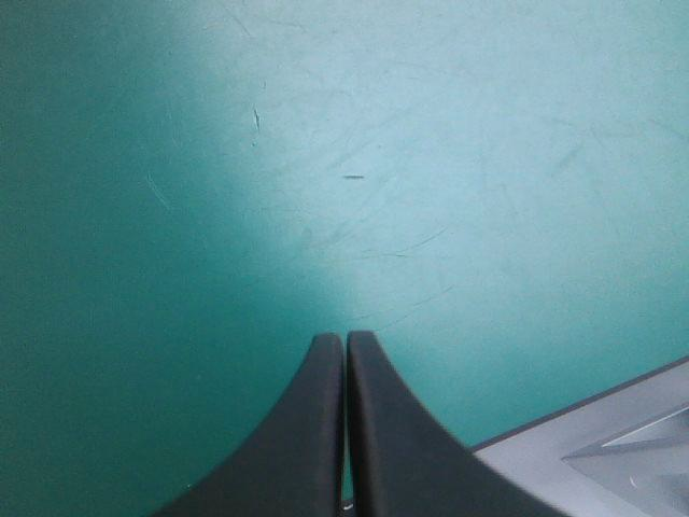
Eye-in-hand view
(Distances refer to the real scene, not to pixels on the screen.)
The point at (220, 297) lies at a distance from the point at (519, 99) of about 6.4 in.
The point at (334, 317) lies at a distance from the point at (443, 64) of about 5.0 in.
The point at (177, 250) lies at a distance from the point at (392, 24) of about 5.6 in.
Seen from the camera, the point at (519, 99) lies at a depth of 9.7 in.
